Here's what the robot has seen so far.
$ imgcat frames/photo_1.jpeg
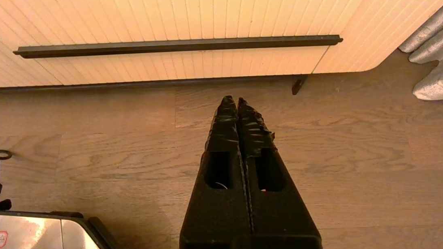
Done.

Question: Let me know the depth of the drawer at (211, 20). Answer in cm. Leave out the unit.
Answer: 43.4

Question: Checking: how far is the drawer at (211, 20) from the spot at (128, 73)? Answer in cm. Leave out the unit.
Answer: 25.0

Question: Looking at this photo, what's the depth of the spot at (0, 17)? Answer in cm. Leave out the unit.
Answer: 39.9

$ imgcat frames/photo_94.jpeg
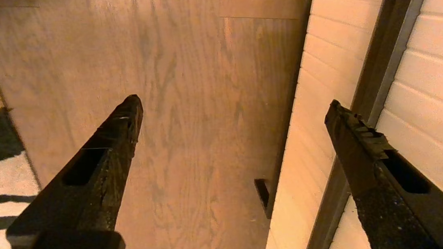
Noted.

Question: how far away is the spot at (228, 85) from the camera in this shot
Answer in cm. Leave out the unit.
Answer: 44.3

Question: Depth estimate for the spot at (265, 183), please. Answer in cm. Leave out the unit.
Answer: 55.9

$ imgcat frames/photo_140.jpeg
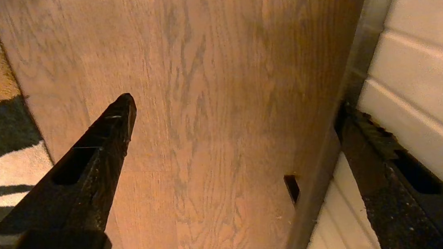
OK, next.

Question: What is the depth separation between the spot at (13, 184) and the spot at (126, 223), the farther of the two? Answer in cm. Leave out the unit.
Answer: 8.8

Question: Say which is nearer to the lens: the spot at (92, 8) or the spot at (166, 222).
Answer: spot at (92, 8)

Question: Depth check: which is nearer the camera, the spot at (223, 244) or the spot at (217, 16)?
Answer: spot at (217, 16)

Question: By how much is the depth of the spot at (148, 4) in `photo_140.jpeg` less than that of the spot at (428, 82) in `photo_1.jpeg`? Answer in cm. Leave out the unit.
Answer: 36.0

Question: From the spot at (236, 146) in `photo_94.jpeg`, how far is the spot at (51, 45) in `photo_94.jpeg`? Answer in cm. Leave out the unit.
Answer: 34.8

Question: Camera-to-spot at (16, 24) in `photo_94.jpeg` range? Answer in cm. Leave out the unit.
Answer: 35.2

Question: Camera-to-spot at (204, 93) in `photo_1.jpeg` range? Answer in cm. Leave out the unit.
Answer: 72.4

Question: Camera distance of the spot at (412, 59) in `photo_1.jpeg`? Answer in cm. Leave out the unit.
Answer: 74.4

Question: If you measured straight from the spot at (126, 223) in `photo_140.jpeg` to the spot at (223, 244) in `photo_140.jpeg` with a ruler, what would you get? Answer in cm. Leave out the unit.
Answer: 23.0

